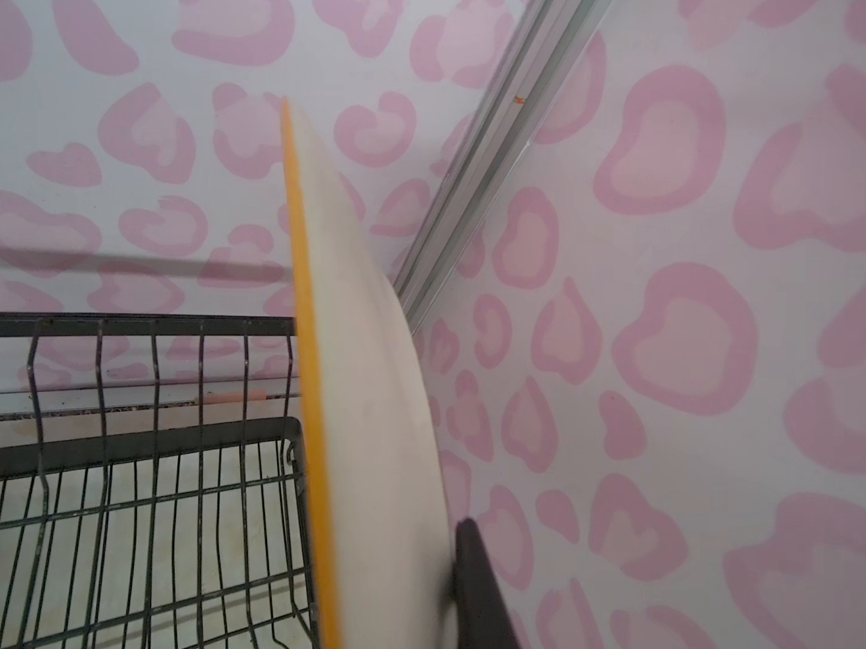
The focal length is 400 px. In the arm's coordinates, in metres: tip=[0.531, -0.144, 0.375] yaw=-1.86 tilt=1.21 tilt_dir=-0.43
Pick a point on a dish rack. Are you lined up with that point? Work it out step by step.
Dish rack: at (19, 549)
Spot straight below the gripper: (412, 548)
Gap right in the image ≈ -0.202 m
Gap up in the image ≈ 0.058 m
Image right, in the arm's axes = (cos(yaw), sin(yaw)) = (cos(-1.86), sin(-1.86)) = (-0.285, -0.958)
Image up, in the arm's axes = (-sin(yaw), cos(yaw)) = (0.958, -0.285)
Move = gap right · image right + gap up · image up = -0.202 · (-0.285, -0.958) + 0.058 · (0.958, -0.285) = (0.113, 0.177) m
Goal = tip + move = (0.531, -0.144) + (0.113, 0.177) = (0.644, 0.033) m
Length of the move = √(0.113² + 0.177²) = 0.210 m
Lined up (within 0.02 m)? 0.210 ≥ 0.02, so no
